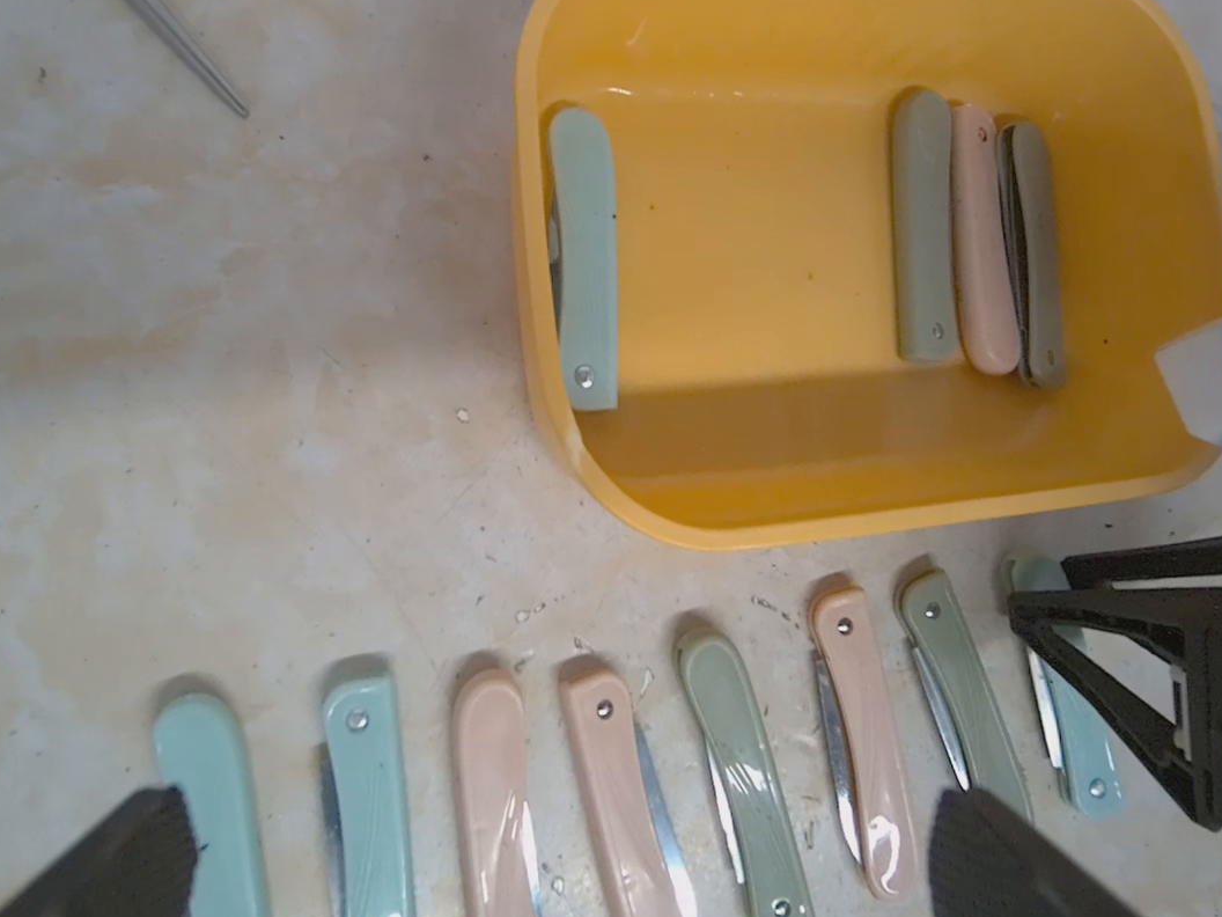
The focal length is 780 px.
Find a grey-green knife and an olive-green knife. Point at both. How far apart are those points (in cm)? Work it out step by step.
Grey-green knife: pixel (1037, 261), depth ~ 29.5 cm
Olive-green knife: pixel (920, 225), depth ~ 28.9 cm
Gap across the image ~ 4.9 cm
Depth gap = 29.5 - 28.9 = 0.6 cm
Distance = sqrt(gap across the image**2 + depth gap**2) = sqrt(4.9**2 + 0.6**2) = 4.9 cm
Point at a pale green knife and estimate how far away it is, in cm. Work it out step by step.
Pixel: (586, 255)
Edges: (579, 106), (591, 411)
Apparent span = sqrt((591 - 579)**2 + (411 - 106)**2) = 305 px
True span ~ 9.6 cm
Distance = focal length * true span / apparent span = 780 * 9.6 / 305 = 24.6 cm
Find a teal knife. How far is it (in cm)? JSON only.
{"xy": [1084, 753], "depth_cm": 28.6}
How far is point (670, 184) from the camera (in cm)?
27.6
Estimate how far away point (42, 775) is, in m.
0.21
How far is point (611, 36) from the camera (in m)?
0.25
